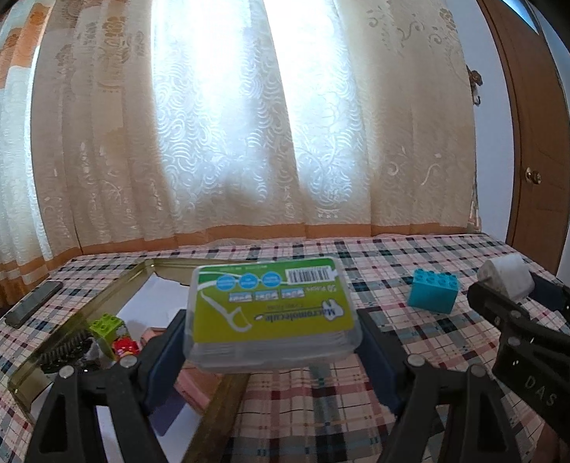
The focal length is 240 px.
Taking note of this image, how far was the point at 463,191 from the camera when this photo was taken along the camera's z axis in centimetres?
47.3

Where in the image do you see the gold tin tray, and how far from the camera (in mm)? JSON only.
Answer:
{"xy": [217, 404], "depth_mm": 111}

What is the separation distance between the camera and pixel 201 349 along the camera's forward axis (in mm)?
83

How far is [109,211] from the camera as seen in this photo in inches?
17.72

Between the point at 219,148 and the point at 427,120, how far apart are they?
0.454 m

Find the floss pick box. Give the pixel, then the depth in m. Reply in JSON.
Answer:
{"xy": [269, 307], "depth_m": 0.100}

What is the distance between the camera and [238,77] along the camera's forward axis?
0.382 m

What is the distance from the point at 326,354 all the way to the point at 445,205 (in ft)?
1.842

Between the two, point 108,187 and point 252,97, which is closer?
point 252,97

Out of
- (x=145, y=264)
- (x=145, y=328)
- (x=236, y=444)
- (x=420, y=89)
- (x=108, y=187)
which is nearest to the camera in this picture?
(x=236, y=444)

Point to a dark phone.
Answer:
[34, 303]

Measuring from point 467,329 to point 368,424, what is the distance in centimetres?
17.7

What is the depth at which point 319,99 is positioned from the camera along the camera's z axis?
399 millimetres

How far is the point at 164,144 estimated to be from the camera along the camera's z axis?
400mm

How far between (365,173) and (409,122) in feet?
0.515

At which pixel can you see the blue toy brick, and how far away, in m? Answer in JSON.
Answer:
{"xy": [433, 291], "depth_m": 0.244}

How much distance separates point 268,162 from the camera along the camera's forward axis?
17.33 inches

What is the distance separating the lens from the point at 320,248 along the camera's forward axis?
18.16 inches

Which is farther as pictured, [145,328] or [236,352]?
[145,328]

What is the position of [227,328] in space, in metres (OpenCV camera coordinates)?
(-0.023, 0.040, 0.090)

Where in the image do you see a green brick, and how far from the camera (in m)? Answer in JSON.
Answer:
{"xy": [106, 326], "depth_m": 0.170}

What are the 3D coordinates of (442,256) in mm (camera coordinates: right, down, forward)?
(315, 42, 399)
